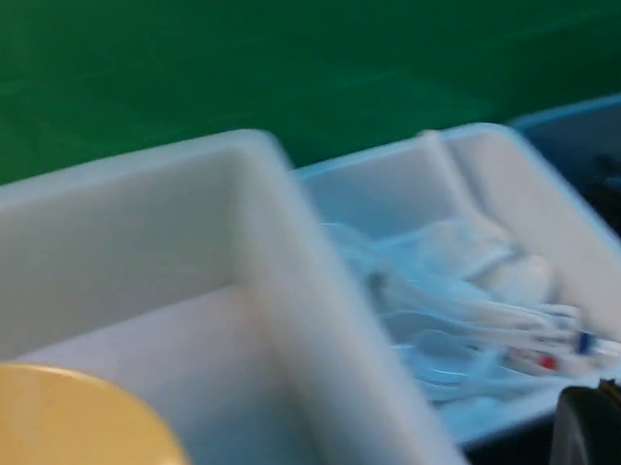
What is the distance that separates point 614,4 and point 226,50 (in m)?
0.355

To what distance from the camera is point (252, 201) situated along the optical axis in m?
0.572

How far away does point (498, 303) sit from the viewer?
57.0 centimetres

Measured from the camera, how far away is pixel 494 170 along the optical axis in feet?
2.191

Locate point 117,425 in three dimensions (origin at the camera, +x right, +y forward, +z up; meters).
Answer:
(-0.092, 0.349, -0.092)

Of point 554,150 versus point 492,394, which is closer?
point 492,394

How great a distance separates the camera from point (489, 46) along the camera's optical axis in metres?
0.633

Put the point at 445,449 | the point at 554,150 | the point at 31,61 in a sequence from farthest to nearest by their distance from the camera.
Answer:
the point at 554,150
the point at 31,61
the point at 445,449

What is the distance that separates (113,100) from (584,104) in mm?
446

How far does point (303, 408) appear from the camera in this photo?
0.555 metres

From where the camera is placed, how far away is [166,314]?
0.638 metres

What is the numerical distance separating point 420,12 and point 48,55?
0.281 metres

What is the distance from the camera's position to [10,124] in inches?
21.14

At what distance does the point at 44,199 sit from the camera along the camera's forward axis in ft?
1.743

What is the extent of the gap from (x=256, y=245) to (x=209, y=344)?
96mm

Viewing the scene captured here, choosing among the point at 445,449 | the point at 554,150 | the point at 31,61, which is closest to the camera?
the point at 445,449

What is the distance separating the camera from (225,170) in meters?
0.573

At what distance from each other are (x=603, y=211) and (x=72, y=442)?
51.7 cm

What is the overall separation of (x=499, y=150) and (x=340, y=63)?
0.174 m

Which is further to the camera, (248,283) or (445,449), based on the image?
(248,283)

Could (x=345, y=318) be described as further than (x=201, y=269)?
No

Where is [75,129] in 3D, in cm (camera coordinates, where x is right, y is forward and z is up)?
(-17.4, 55.5, 7.7)

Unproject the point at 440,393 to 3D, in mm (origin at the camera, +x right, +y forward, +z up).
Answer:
(94, 521, -118)
